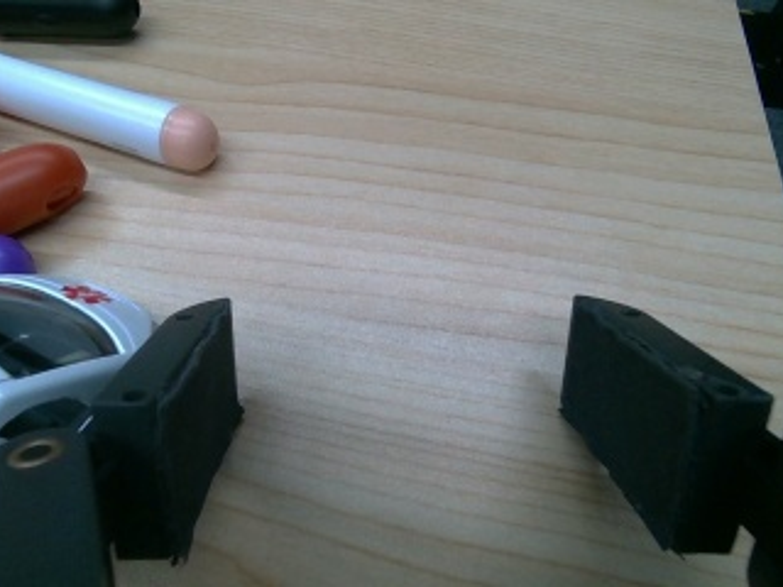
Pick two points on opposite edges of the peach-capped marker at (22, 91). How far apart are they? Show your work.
Real size ≈ 1.4 cm
Endpoints: (15, 116), (31, 64)
Apparent size = √((31 − 15)² + (116 − 64)²) = 54 px
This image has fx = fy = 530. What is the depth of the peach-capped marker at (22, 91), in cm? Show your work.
Depth = focal length × real size / apparent size = 530 × 1.4 / 54 = 13.7 cm
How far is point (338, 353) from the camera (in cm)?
11.4
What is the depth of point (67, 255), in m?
0.126
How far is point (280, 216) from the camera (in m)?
0.132
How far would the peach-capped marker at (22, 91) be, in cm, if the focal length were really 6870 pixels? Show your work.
Depth = focal length × real size / apparent size = 6870 × 1.4 / 54 = 178.1 cm
